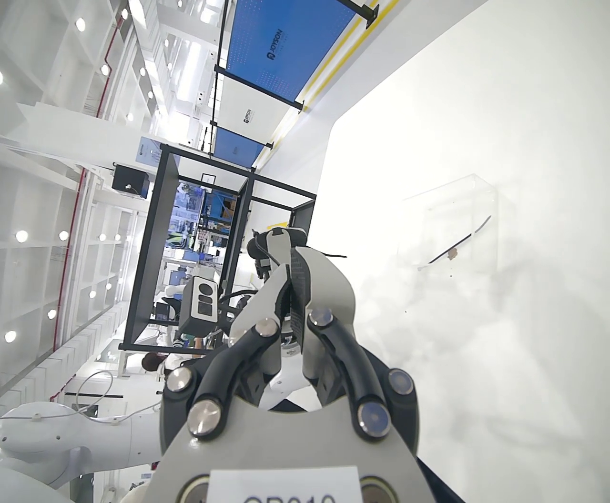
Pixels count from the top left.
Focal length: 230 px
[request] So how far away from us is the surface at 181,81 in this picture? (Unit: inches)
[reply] 170.2
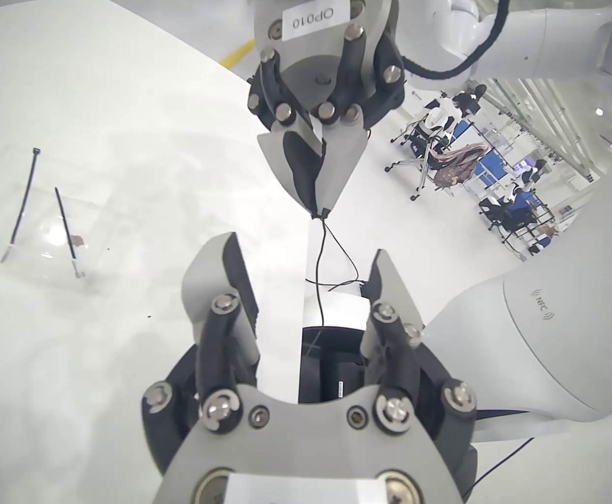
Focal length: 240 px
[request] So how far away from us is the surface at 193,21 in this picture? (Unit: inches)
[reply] 80.0
